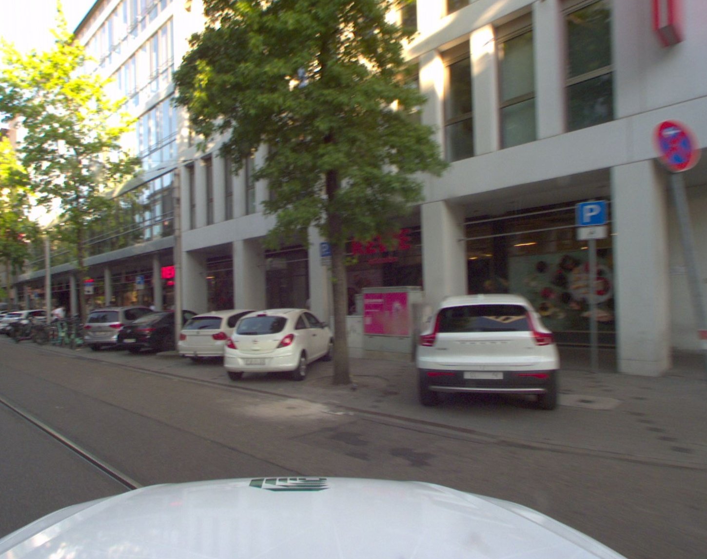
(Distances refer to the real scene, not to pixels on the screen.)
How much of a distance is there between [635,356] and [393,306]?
4842 millimetres

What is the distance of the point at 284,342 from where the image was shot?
954 cm

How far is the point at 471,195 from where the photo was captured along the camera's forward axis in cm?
1152

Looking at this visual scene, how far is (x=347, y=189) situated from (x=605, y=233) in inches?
190

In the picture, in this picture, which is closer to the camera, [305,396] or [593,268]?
[305,396]

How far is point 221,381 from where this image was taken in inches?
381

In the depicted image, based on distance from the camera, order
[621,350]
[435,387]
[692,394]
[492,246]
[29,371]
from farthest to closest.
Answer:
1. [492,246]
2. [29,371]
3. [621,350]
4. [692,394]
5. [435,387]

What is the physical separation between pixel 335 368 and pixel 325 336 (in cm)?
108

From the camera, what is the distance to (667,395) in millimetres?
7766

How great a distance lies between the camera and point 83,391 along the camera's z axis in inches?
311

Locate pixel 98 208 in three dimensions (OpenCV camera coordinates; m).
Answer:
(-11.41, -3.16, 19.62)

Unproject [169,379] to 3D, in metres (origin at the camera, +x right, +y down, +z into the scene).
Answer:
(-4.10, 2.19, 9.87)

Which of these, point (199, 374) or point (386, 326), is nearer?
point (199, 374)

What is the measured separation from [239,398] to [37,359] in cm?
1003

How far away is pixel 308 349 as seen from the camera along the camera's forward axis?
33.5 ft

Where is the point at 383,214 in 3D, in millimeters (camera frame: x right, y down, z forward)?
(462, -1141, 8723)

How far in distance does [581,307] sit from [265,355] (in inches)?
341

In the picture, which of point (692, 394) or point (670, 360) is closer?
point (692, 394)

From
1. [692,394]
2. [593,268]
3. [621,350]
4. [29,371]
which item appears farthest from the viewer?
[593,268]

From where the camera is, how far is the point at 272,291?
21.5m

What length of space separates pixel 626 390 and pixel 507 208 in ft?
23.0

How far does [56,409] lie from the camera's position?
21.3ft

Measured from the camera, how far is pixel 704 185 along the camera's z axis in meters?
11.8
